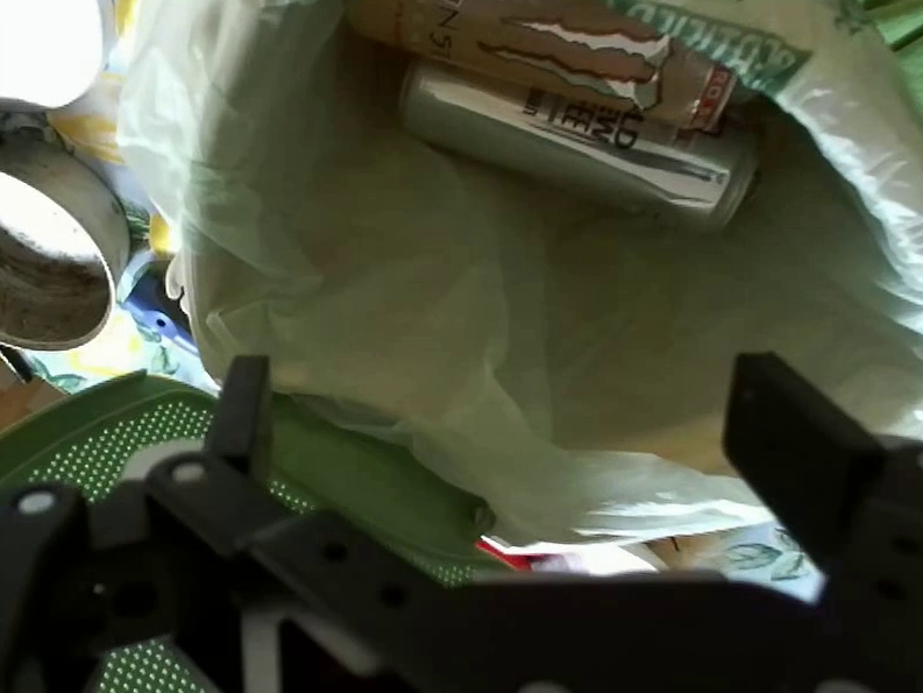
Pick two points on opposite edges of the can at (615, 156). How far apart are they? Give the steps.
Physical size: about 15.3 cm
Opposite edges: (401, 110), (749, 185)
Size in the image = sqrt((749 - 401)^2 + (185 - 110)^2) = 356 px
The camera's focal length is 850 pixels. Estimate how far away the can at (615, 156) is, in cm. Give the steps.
Depth = focal length * physical size / size in the image = 850 * 15.3 / 356 = 36.5 cm
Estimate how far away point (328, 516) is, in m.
0.098
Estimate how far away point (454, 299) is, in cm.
34.0
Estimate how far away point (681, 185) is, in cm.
36.5
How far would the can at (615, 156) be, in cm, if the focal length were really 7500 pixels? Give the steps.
Depth = focal length * physical size / size in the image = 7500 * 15.3 / 356 = 322.3 cm
